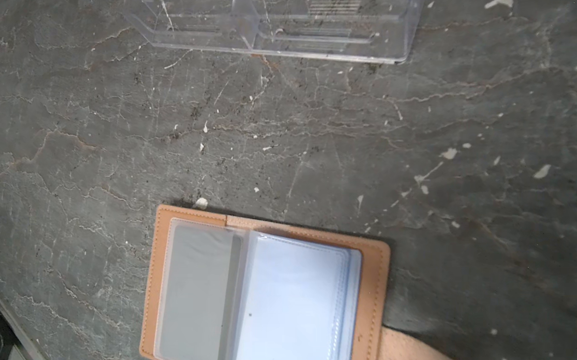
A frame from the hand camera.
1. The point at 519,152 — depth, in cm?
approx. 15.6 cm
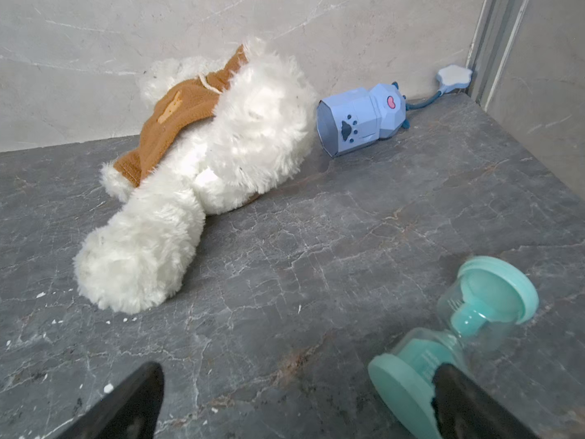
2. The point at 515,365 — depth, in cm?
approx. 16.4 cm
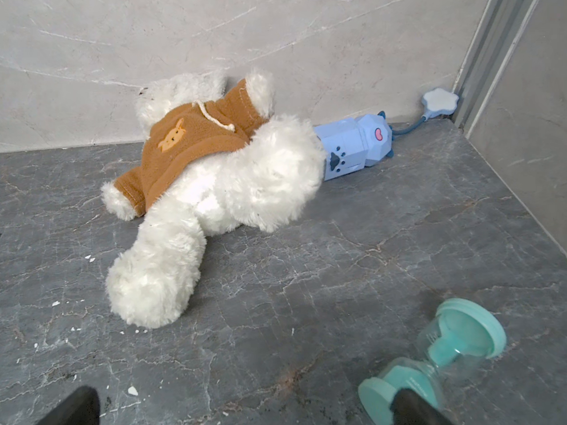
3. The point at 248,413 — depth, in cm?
approx. 20.9 cm
